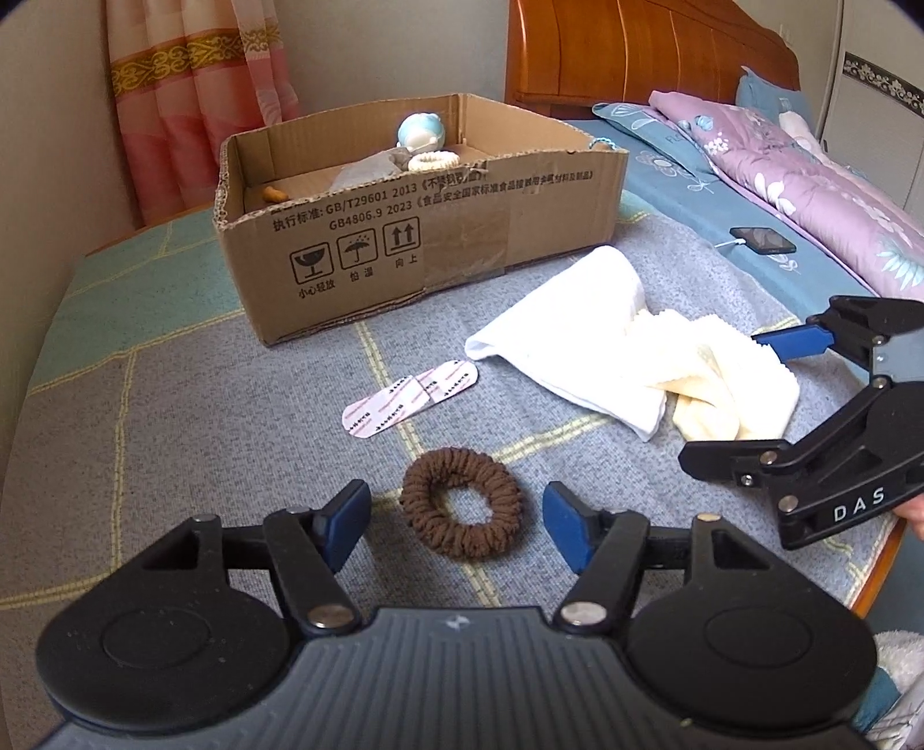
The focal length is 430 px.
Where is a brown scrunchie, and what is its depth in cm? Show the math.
Position in the image: (447, 467)
Edges: (400, 498), (520, 508)
Size in pixels = √((520 − 400)² + (508 − 498)²) = 120 px
Actual size ≈ 4.4 cm
Distance = focal length × actual size ÷ size in pixels = 430 × 4.4 ÷ 120 = 15.8 cm
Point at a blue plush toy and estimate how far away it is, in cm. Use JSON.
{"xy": [421, 134], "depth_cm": 36.0}
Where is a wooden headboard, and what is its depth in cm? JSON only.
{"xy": [576, 56], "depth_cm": 89.5}
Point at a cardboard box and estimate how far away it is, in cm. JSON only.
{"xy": [322, 259], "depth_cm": 20.2}
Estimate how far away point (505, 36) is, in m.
0.953
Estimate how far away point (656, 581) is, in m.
0.138
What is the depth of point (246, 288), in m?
0.190
